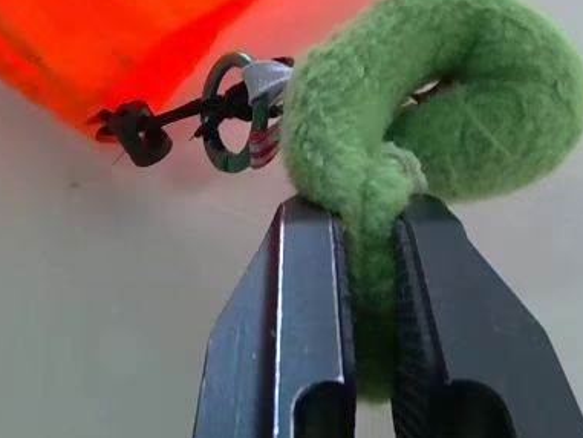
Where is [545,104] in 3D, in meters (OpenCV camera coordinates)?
(0.040, -0.018, 0.092)

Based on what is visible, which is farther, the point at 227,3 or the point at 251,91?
the point at 227,3

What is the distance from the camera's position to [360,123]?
86 mm

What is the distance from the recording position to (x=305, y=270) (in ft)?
0.23

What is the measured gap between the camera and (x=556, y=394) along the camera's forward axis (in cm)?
6.0

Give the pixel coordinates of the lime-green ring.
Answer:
(430,115)

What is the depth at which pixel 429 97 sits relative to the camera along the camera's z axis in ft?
0.31

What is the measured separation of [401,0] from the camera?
0.297ft

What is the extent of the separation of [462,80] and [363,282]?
4.0 cm

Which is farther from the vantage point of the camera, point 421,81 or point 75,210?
point 75,210

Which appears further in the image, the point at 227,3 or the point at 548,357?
the point at 227,3

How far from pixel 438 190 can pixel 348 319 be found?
0.04 m

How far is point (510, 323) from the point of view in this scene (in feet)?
0.21

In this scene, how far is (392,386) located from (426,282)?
0.02 meters

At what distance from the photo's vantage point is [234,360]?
6.4 cm

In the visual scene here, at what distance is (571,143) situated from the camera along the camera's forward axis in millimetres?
95

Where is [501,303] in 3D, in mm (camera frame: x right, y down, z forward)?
(23, 9, 67)

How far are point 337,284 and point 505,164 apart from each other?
42 millimetres
